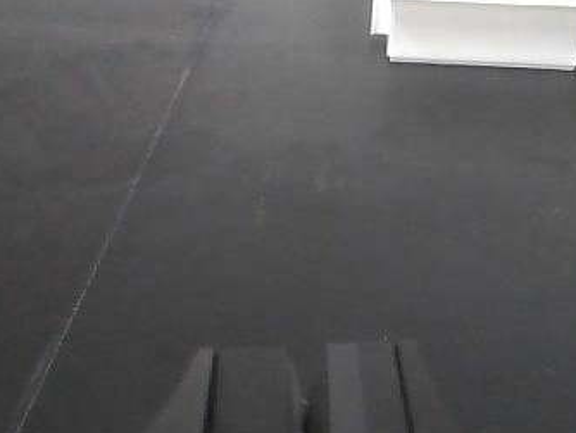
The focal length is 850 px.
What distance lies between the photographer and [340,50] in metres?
0.603

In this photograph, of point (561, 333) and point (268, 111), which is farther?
point (268, 111)

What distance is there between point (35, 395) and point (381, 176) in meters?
0.217

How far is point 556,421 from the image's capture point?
12.51 inches

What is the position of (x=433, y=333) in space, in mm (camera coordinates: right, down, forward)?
(61, 49, 356)

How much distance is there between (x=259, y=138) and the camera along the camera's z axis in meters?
0.494

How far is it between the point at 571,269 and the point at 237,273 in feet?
0.505

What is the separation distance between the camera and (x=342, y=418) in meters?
0.097

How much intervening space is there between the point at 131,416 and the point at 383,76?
32.3 centimetres

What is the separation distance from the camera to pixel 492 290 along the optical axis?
0.380 metres

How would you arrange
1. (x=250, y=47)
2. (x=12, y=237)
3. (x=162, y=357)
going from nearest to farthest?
(x=162, y=357)
(x=12, y=237)
(x=250, y=47)

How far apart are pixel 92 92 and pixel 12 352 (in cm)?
24.0

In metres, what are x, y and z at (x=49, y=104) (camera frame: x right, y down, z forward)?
(-0.147, -0.069, 0.528)

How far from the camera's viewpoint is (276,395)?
105 mm

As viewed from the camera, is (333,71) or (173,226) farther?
(333,71)

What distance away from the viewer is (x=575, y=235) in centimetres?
41.7

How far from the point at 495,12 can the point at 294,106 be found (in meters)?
0.149

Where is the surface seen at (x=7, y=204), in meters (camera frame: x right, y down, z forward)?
(-0.140, -0.006, 0.432)

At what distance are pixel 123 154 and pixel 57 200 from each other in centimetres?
5.5

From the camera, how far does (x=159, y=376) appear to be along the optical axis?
0.333 metres

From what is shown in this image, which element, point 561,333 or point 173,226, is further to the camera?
point 173,226

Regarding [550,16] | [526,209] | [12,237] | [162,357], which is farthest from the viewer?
[550,16]

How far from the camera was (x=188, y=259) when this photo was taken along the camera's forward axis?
0.396 meters
